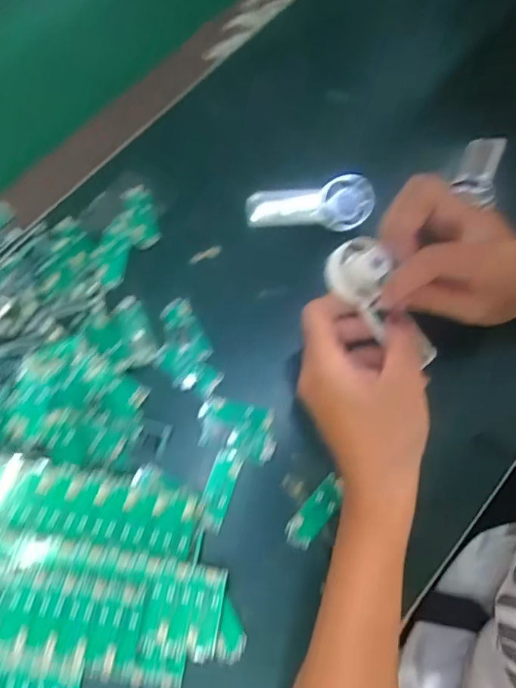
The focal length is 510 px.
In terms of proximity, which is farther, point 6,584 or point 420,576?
point 420,576

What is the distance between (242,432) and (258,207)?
175mm

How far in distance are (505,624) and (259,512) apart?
0.16 meters

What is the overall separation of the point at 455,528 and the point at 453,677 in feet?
0.39

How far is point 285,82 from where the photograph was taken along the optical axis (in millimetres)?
406

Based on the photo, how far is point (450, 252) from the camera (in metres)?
0.28

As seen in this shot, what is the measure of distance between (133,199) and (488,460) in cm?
34.3

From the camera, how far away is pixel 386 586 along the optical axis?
296 millimetres

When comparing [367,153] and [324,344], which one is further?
[367,153]

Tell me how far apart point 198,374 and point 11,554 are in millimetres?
166

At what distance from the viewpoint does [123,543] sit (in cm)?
32.7

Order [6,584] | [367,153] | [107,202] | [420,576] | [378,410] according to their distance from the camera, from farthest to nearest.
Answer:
[367,153]
[107,202]
[420,576]
[6,584]
[378,410]

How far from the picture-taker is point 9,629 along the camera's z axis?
315 mm

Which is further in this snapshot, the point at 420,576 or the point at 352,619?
the point at 420,576

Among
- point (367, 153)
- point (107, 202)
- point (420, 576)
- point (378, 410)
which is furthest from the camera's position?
point (367, 153)

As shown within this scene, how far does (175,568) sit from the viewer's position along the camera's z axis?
32.1 cm

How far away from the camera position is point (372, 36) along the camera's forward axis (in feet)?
1.39

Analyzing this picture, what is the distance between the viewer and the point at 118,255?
40.1 centimetres

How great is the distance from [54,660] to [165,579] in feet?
0.27

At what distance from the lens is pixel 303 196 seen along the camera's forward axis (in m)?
0.40

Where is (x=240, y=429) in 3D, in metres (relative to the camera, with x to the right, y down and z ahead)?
(-0.013, 0.061, 0.357)

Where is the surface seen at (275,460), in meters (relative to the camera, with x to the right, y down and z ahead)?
(0.012, 0.082, 0.355)

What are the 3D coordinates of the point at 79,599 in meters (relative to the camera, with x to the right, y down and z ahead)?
(-0.110, 0.159, 0.314)
